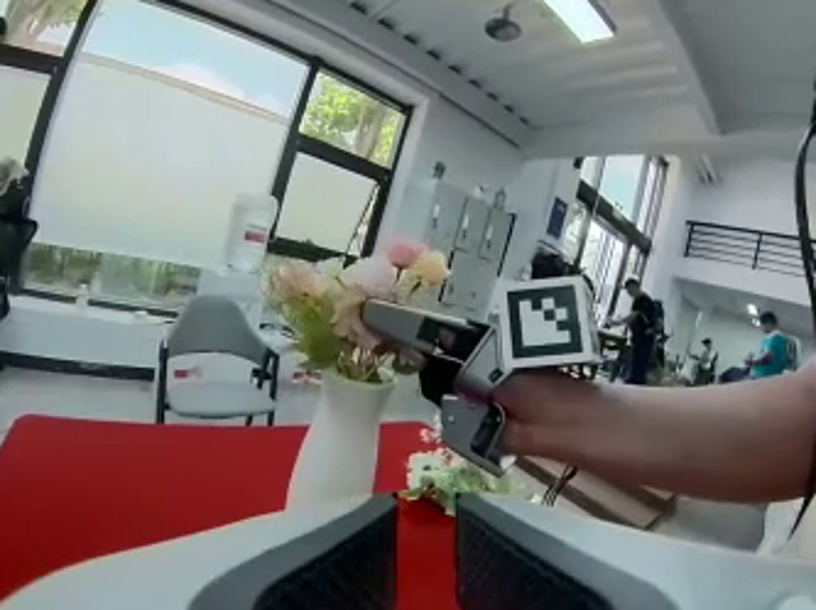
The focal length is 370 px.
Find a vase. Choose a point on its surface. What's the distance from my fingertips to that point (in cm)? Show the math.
Where the fingertips would meet: pixel (464, 486), depth ~ 11.0 cm
Vase: pixel (334, 471), depth ~ 35.1 cm
Forward = object depth - fingertip depth = 35.1 - 11.0 = 24.1 cm
Right of the fingertips ~ -11.3 cm
Down from the fingertips ~ 10.4 cm
Straight-line distance = sqrt(forward**2 + right**2 + down**2) = sqrt(24.1**2 + (-11.3)**2 + 10.4**2) = 28.6 cm
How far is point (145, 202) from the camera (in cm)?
215.9
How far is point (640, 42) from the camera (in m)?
1.860
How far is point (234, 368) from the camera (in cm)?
222.6
